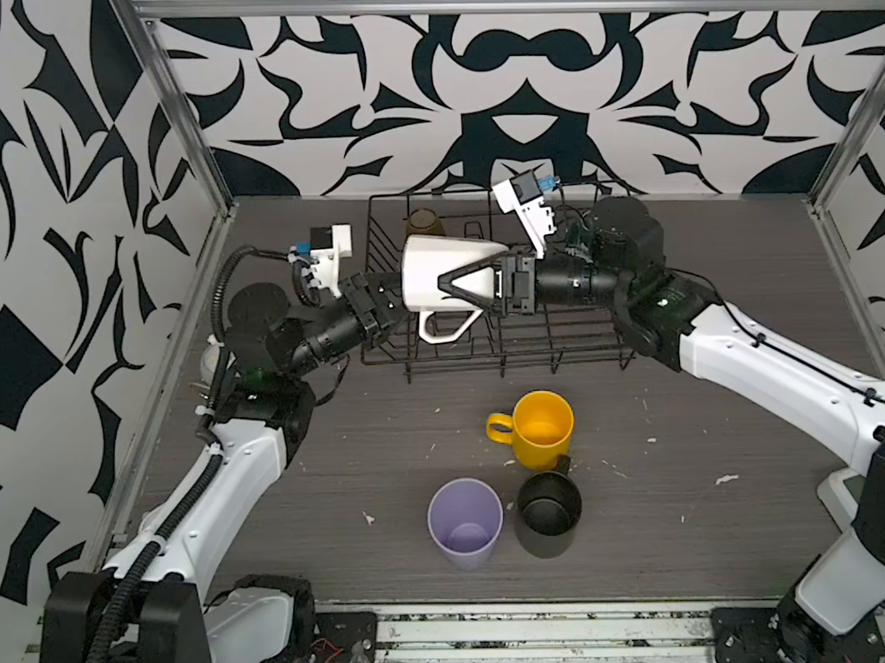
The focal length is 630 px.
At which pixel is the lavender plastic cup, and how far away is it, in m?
(466, 515), 0.735 m
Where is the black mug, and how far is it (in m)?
(549, 505), 0.854 m
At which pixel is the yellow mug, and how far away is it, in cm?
(539, 427), 91.8 cm
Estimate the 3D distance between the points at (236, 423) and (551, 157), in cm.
78.8
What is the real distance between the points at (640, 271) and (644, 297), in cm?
4.6
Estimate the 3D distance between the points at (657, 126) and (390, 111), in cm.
48.9
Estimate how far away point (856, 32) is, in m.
1.016
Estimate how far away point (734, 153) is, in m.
1.209
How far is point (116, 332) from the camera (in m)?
0.954
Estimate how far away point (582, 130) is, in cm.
116.2
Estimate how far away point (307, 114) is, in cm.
114.1
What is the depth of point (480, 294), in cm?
65.4
